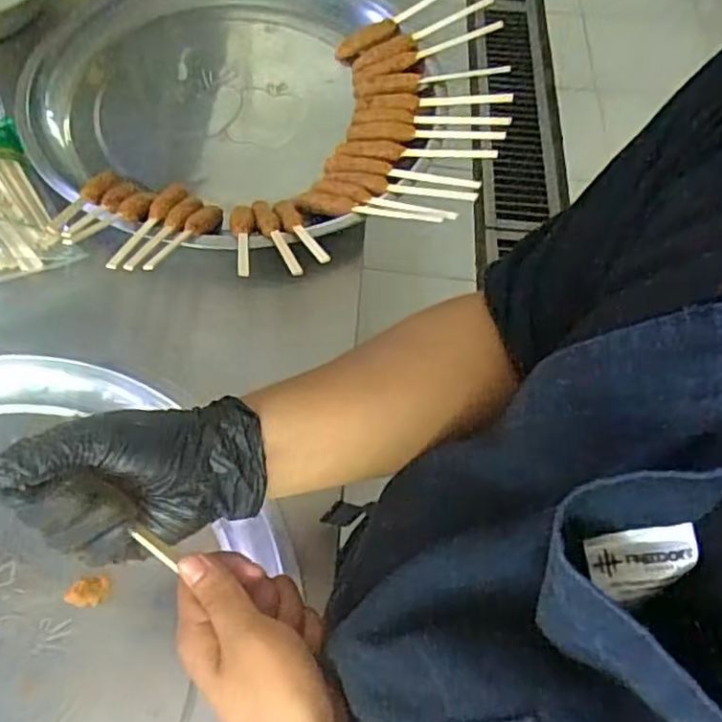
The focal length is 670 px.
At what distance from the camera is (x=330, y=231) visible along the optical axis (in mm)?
671

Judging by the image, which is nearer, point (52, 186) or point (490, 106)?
point (52, 186)

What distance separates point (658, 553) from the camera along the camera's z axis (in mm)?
223

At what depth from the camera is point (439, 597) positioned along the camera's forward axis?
291 millimetres

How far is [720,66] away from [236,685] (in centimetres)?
33.9

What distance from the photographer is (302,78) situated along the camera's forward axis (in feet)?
2.75

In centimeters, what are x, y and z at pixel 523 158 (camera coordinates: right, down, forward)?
(16.7, -21.4, 73.3)

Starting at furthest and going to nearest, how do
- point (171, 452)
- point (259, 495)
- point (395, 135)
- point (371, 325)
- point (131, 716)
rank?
point (395, 135) → point (371, 325) → point (131, 716) → point (259, 495) → point (171, 452)

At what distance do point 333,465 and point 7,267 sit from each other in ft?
1.51

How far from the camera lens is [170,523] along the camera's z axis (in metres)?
0.35

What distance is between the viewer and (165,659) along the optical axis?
19.25 inches

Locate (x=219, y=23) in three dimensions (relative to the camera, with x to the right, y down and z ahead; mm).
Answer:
(-197, -466, 905)

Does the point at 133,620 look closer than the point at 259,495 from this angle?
No

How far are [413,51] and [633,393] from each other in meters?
0.71

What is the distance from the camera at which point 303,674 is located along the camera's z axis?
0.32m

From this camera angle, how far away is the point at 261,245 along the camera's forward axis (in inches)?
25.98

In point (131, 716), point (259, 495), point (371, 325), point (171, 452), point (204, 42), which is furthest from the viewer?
point (204, 42)

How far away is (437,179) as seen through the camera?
0.71m

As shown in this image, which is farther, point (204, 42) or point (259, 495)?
point (204, 42)

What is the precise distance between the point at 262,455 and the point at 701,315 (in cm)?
22.5

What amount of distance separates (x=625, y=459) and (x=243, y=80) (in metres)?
0.73

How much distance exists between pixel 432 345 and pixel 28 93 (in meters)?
0.54

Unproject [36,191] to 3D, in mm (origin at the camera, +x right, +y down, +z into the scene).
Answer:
(-353, -185, 694)
